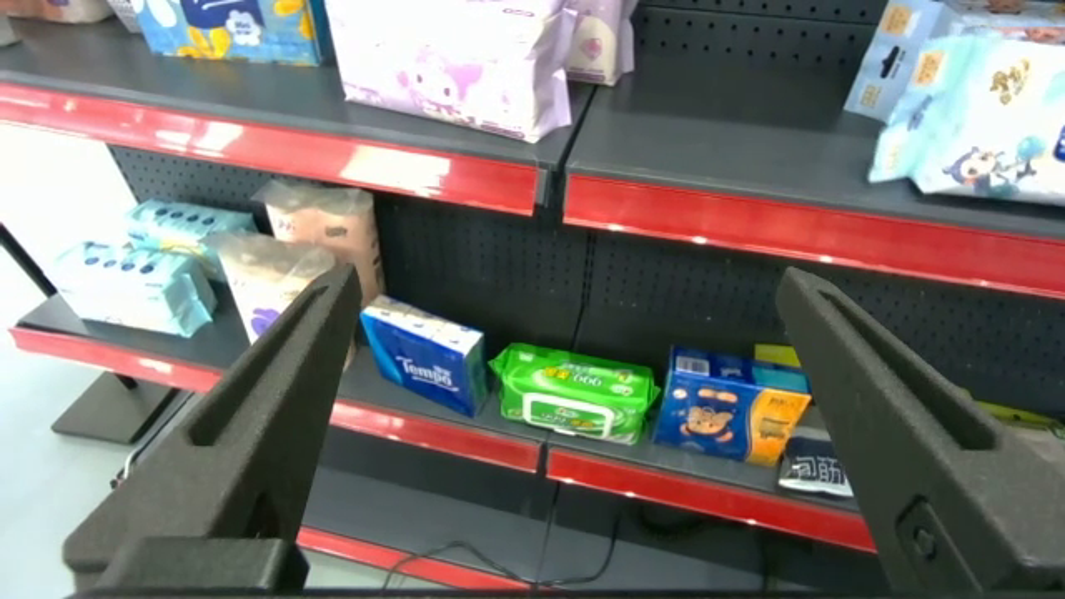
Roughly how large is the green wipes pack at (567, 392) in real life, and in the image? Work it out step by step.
Physical size ≈ 17.2 cm
Edge pixels: (502, 380), (647, 408)
Size in the image = √((647 - 502)² + (408 - 380)²) = 148 px
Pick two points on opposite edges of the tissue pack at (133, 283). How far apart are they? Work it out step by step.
Physical size ≈ 10.5 cm
Edge pixels: (126, 324), (139, 251)
Size in the image = √((139 - 126)² + (324 - 251)²) = 74 px
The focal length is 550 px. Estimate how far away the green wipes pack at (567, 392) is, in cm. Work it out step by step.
Depth = focal length · physical size / size in the image = 550 · 17.2 / 148 = 63.9 cm
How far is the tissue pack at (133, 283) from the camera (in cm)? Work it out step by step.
Depth = focal length · physical size / size in the image = 550 · 10.5 / 74 = 78.0 cm
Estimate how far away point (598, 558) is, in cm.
90.4
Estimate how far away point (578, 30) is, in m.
0.522
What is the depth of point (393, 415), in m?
0.697
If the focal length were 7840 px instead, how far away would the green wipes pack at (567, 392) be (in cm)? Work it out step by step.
Depth = focal length · physical size / size in the image = 7840 · 17.2 / 148 = 911.1 cm
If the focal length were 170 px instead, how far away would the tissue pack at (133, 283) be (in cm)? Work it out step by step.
Depth = focal length · physical size / size in the image = 170 · 10.5 / 74 = 24.1 cm
